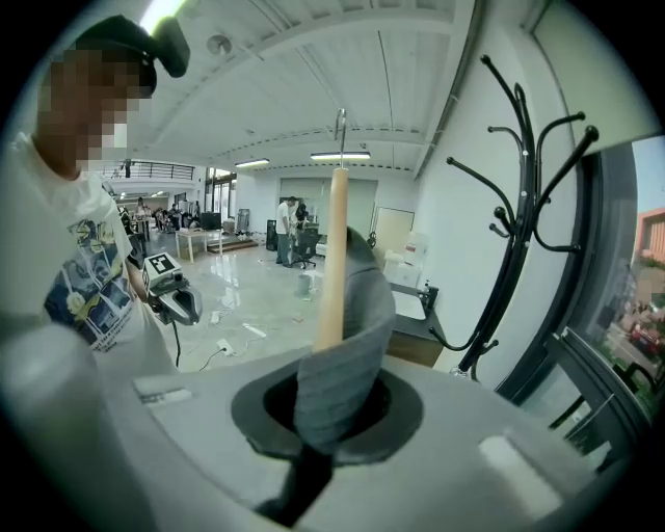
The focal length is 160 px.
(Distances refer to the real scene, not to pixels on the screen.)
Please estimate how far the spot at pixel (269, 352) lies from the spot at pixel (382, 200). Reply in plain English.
Straight-line distance, the spot at pixel (269, 352) to the spot at pixel (382, 200): 3.89m.
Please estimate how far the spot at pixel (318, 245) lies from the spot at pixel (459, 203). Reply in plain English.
Straight-line distance, the spot at pixel (318, 245) to the spot at pixel (459, 203): 3.44m.
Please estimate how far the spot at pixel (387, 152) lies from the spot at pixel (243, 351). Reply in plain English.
Straight-line distance, the spot at pixel (387, 152) to the spot at pixel (243, 351): 3.94m.
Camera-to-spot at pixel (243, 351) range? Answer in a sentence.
The spot at pixel (243, 351) sits 1.27m from the camera.
